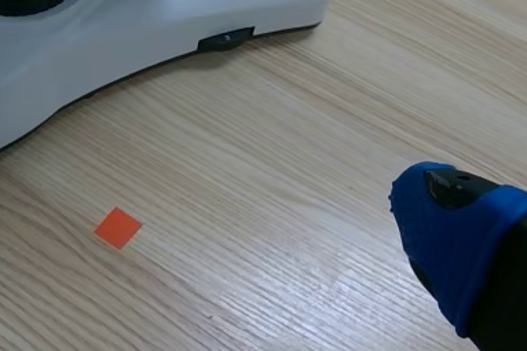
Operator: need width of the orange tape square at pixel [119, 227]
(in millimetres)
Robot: The estimated width of the orange tape square at pixel [119, 227] is 20 mm.
